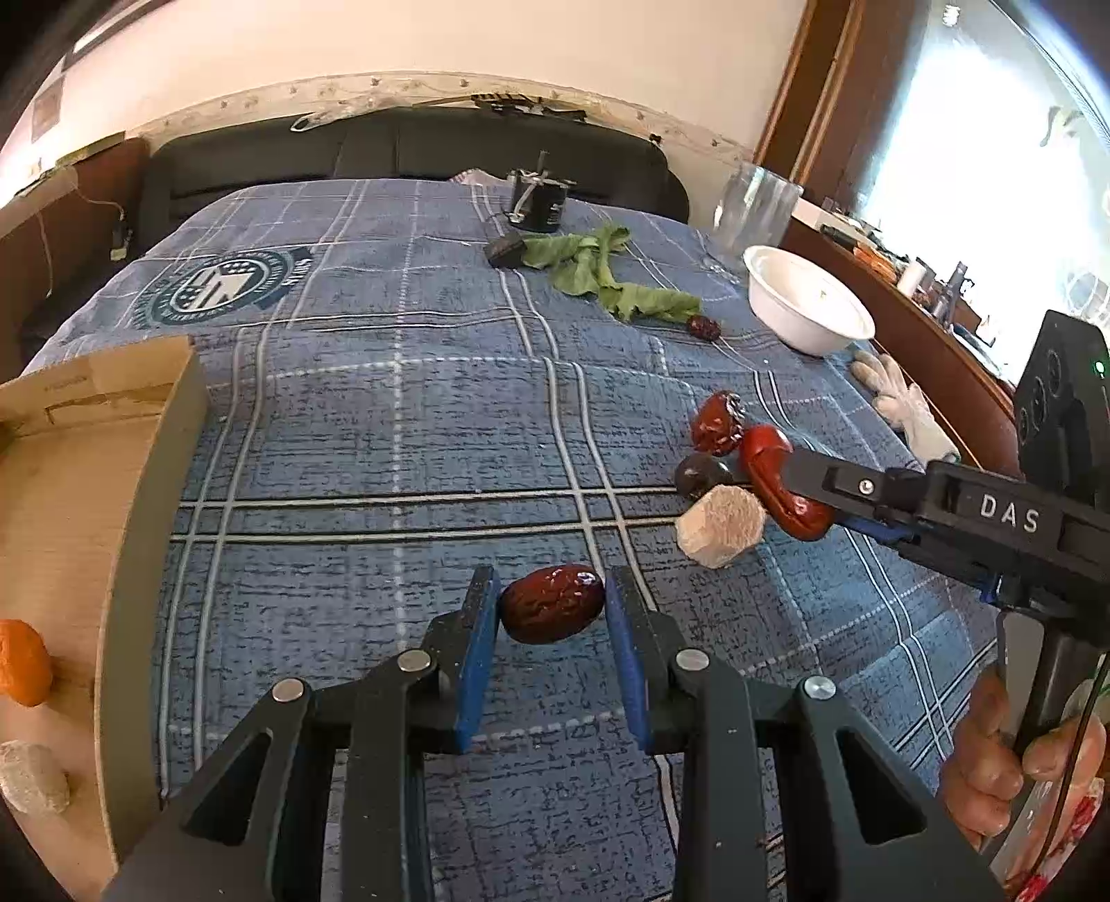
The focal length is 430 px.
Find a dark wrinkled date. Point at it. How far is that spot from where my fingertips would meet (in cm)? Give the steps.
Where the fingertips would meet: pixel (552, 579), depth ≈ 13.1 cm
Dark wrinkled date: pixel (549, 606), depth ≈ 11.1 cm
Ahead = object depth − fingertip depth = 11.1 − 13.1 = -2.0 cm
Right of the fingertips ≈ -0.1 cm
Down from the fingertips ≈ 0.3 cm
Distance = √(ahead² + right² + down²) = √((-2.0)² + (-0.1)² + 0.3²) = 2.0 cm
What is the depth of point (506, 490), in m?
0.165
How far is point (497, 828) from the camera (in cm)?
8.5
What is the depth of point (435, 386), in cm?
18.2
